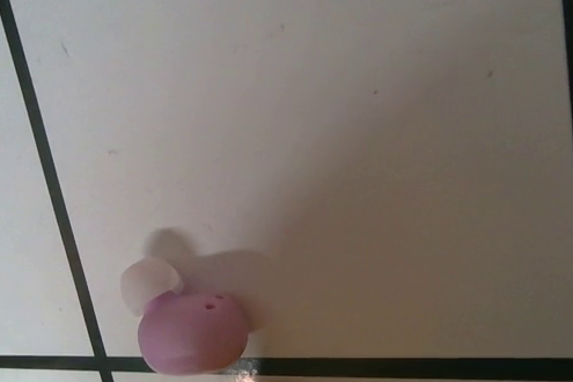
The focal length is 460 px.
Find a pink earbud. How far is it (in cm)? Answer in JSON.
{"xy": [191, 333], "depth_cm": 8.3}
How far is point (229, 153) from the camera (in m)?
0.08
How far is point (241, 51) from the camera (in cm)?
7.8
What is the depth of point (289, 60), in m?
0.07
